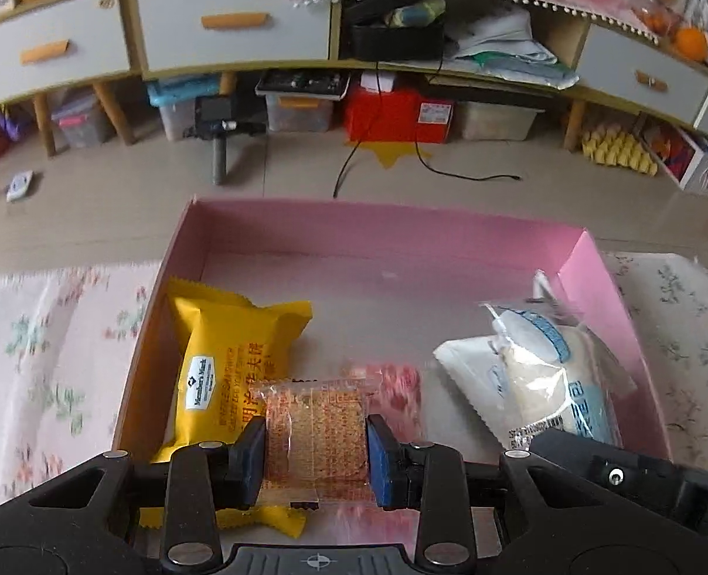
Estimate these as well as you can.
<question>How far is pixel (305, 436) from me, looking through this camera in meters? No need to be exact.</question>
<answer>0.13 m.</answer>
<question>How far is pixel (538, 158) from me, looking through this camera in meters? No need to be exact.</question>
<answer>1.00 m.</answer>
<question>How far is pixel (4, 463) from me, looking through this camera in meters? No need to be exact.</question>
<answer>0.17 m.</answer>
<question>How far is pixel (313, 556) from me, looking through this camera in meters? No need to be exact.</question>
<answer>0.06 m.</answer>
<question>How far is pixel (414, 350) from me, looking through this camera in meters? No need to be exact.</question>
<answer>0.24 m.</answer>
<question>How far is pixel (500, 177) from me, looking through this camera in meters? No need to be exact.</question>
<answer>0.93 m.</answer>
